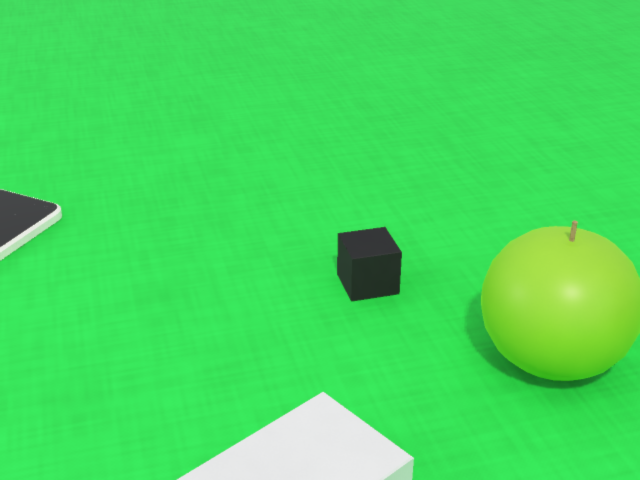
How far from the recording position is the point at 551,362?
0.418 meters

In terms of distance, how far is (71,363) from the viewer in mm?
459

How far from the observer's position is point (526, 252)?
0.425m

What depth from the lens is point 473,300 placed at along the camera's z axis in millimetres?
508

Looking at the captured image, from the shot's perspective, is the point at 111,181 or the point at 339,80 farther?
the point at 339,80

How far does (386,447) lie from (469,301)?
153mm

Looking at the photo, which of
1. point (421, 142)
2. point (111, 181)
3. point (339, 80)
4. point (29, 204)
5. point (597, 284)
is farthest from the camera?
point (339, 80)

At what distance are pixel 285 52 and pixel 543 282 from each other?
0.518 meters

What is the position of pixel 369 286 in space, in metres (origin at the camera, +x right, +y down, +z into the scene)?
(0.028, 0.026, 0.504)

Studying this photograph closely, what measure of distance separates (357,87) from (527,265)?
403 mm

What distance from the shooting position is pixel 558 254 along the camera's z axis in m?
0.417

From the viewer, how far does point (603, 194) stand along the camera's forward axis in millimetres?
618

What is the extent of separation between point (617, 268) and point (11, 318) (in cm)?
32.1

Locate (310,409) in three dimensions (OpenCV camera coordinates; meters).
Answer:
(-0.004, 0.075, 0.396)

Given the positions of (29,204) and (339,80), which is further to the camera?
(339,80)

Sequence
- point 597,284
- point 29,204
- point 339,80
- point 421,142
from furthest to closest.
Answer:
1. point 339,80
2. point 421,142
3. point 29,204
4. point 597,284

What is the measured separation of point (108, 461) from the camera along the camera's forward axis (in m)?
0.400

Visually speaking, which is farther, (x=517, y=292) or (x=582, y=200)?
(x=582, y=200)

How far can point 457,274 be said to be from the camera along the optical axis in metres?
0.531

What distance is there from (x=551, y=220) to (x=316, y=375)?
221 mm

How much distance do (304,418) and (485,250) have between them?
21.0 centimetres

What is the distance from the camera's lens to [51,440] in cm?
41.1

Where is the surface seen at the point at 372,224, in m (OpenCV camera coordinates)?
(0.034, -0.010, 0.582)
